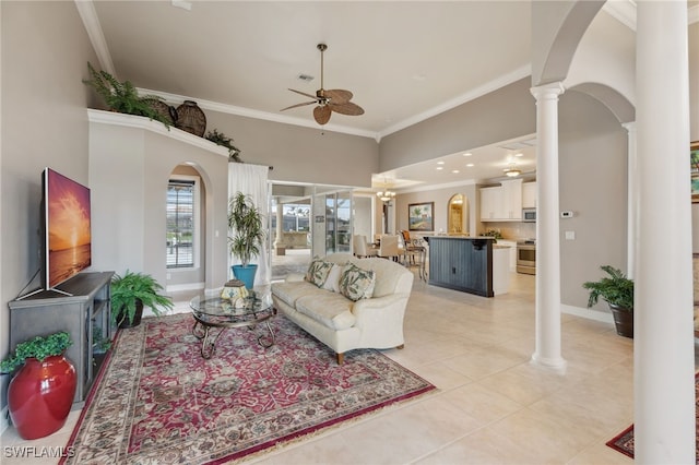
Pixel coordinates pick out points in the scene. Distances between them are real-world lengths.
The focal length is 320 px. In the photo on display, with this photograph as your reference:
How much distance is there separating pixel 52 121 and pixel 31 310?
69.7 inches

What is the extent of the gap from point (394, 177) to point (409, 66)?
4429 mm

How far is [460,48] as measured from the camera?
14.0 ft

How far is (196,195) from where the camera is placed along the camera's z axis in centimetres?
645

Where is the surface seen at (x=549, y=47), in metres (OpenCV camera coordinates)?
(1.70, -1.57, 2.67)

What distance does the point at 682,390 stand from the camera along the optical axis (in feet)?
4.30

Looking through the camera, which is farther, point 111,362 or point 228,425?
point 111,362

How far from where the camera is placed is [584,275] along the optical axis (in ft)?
14.8

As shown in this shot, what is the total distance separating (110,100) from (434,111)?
5.45 meters

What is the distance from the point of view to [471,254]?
605cm

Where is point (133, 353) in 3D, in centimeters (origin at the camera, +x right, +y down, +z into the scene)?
(-219, 123, 321)

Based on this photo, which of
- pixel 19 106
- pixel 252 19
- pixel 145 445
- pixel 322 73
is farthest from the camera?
pixel 322 73

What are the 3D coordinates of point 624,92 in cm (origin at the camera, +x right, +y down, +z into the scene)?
(308, -157, 353)

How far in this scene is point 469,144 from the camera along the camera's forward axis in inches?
231

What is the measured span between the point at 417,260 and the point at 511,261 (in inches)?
124

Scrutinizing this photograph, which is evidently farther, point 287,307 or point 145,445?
point 287,307

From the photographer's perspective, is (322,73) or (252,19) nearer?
(252,19)

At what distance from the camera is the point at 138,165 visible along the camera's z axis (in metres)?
4.28

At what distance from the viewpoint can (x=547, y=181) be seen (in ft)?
9.52

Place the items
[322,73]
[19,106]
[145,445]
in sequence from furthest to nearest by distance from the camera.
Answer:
1. [322,73]
2. [19,106]
3. [145,445]

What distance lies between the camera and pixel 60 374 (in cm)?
196

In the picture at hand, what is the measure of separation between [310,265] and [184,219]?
343cm

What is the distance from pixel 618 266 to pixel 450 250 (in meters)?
2.79
